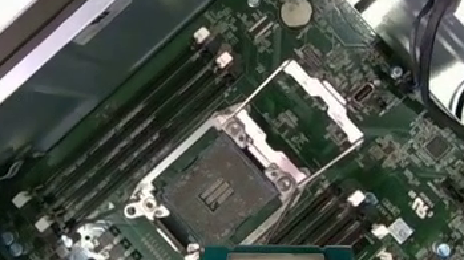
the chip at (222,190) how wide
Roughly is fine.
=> 6 centimetres
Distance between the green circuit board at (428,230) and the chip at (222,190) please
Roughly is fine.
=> 13 centimetres
